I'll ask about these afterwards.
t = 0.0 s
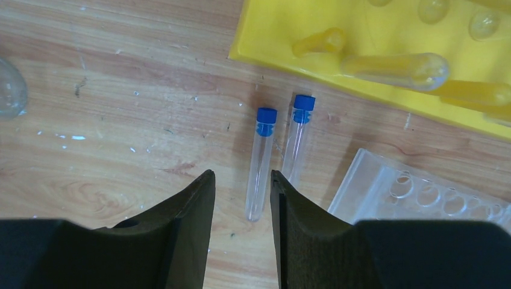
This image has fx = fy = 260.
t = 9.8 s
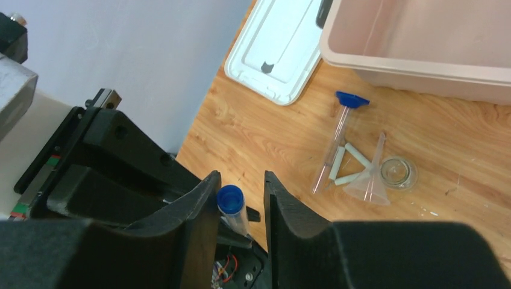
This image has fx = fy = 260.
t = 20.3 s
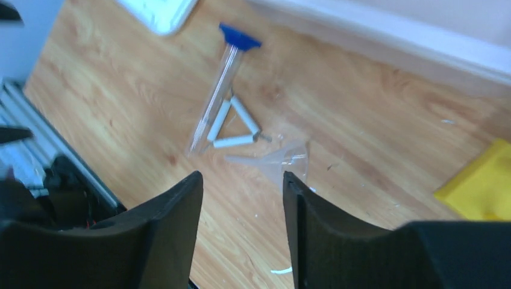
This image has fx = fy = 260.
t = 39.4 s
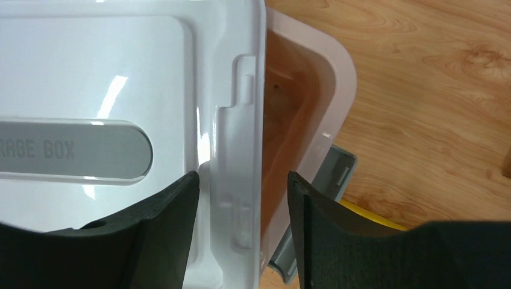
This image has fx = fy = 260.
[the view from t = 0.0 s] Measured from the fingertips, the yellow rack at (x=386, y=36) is 11 cm away.
